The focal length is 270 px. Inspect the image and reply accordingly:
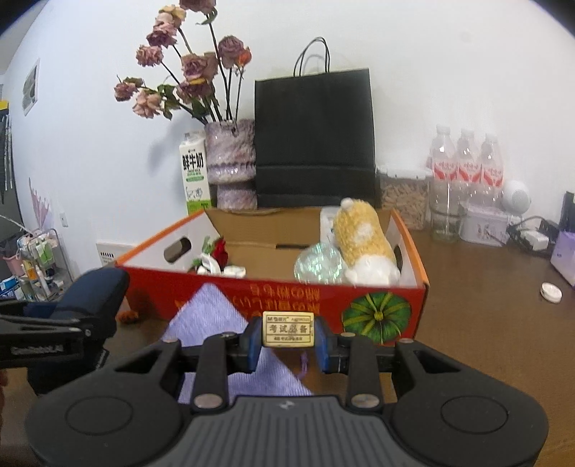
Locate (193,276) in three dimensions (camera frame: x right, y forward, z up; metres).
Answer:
(-0.088, 0.238, -0.016)

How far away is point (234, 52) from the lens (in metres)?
0.40

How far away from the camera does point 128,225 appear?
0.96 meters

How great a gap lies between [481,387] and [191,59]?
1.972ft

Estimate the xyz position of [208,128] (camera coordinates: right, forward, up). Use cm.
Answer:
(-18.7, 55.3, 30.5)

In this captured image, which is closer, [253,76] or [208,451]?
[208,451]

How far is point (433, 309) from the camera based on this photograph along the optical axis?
0.28 meters

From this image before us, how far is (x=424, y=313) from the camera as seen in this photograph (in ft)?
0.90

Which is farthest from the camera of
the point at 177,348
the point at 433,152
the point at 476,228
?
the point at 433,152

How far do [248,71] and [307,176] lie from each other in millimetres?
347

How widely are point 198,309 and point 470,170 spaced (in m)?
0.59

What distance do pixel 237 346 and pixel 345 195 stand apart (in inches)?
18.83

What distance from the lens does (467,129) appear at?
46.1 cm

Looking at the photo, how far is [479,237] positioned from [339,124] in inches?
14.26

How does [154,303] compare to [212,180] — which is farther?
[212,180]

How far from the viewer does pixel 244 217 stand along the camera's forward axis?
1.497 ft

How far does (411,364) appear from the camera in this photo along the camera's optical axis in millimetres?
71

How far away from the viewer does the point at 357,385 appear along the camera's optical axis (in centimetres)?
6.3

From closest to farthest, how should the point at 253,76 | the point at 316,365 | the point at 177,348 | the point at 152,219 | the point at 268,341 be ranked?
the point at 177,348 < the point at 268,341 < the point at 316,365 < the point at 253,76 < the point at 152,219

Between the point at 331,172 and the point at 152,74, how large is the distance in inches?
27.99

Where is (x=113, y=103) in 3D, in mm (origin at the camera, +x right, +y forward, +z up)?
(-685, 743, 609)

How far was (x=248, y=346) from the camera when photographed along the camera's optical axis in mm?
97

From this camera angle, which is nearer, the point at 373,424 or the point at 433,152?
the point at 373,424
